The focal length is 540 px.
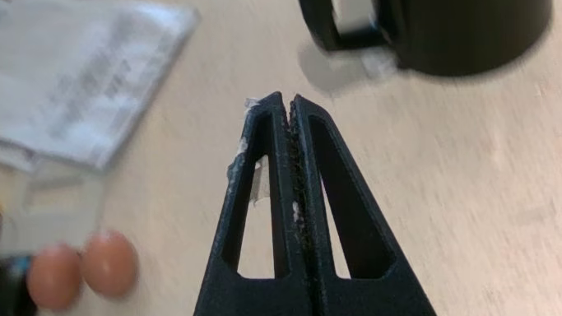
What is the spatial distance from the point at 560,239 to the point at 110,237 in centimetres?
34.4

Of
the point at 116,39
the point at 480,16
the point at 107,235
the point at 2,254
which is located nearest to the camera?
the point at 480,16

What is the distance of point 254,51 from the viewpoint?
53.9cm

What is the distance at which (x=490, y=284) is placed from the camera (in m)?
0.362

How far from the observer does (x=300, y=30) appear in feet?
1.732

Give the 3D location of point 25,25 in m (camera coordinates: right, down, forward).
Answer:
(-0.357, -0.184, 0.693)

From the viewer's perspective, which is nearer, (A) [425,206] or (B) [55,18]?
(A) [425,206]

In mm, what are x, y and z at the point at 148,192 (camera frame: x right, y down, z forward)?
(-130, 33, 503)

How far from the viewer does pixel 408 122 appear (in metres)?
0.440

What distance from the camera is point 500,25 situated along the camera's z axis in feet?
1.287

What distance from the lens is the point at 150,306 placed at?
1.461 feet

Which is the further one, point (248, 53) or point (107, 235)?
point (248, 53)

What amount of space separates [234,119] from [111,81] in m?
0.182

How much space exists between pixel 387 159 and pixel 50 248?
0.309 meters

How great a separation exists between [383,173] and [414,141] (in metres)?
0.035

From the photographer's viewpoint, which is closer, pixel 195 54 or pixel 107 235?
pixel 107 235

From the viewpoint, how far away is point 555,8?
1.442ft

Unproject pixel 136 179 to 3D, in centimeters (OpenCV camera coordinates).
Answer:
(-14.6, 2.1, 51.7)

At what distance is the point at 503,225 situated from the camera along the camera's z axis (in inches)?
14.80

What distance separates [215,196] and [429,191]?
0.596 feet

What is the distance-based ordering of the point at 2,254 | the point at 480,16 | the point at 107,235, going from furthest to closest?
the point at 2,254 > the point at 107,235 > the point at 480,16

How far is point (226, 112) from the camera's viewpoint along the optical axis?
51.5cm

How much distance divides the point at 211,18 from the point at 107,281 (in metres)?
0.307
